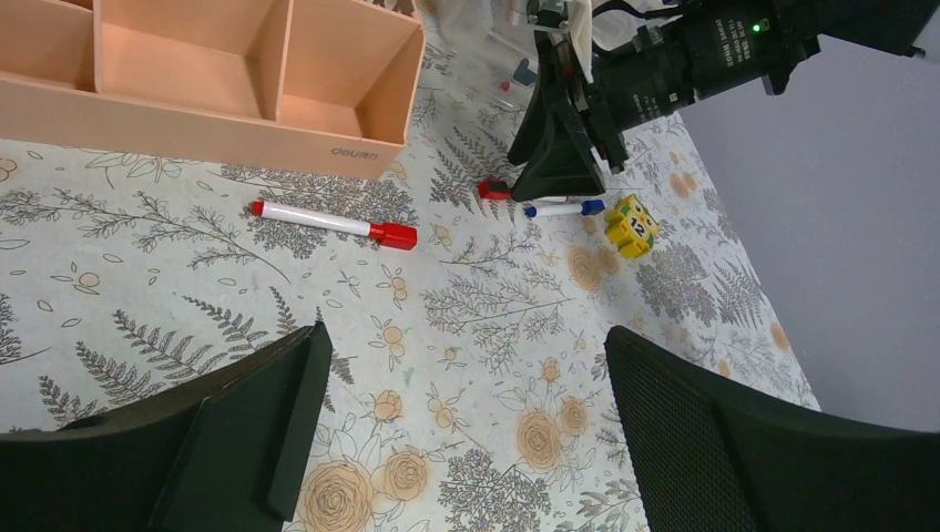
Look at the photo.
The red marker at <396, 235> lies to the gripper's left.
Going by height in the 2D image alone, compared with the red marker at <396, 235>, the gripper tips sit lower.
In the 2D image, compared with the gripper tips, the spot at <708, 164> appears higher.
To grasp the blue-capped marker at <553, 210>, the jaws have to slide right.
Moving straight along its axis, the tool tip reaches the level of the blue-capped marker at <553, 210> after 24.5 cm.
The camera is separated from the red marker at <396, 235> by 31.9 cm.
